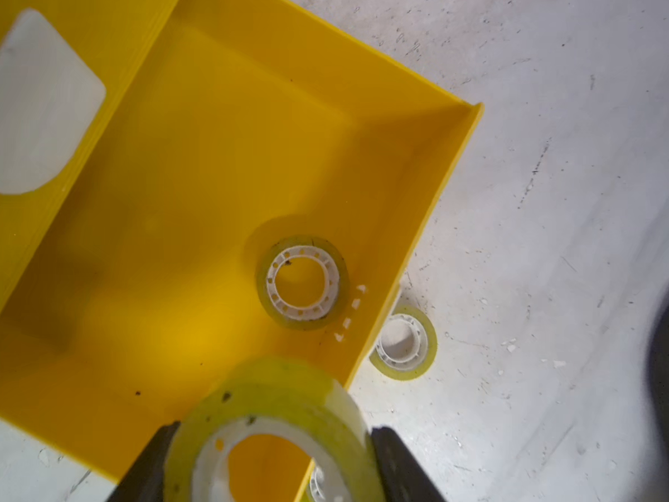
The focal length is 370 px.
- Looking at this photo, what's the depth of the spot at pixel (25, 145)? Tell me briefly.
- Around 0.080 metres.
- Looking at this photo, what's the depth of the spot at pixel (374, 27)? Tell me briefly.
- Around 0.301 metres.
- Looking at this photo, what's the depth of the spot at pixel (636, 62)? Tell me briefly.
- Around 0.333 metres.
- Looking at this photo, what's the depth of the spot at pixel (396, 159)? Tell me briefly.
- Around 0.213 metres.
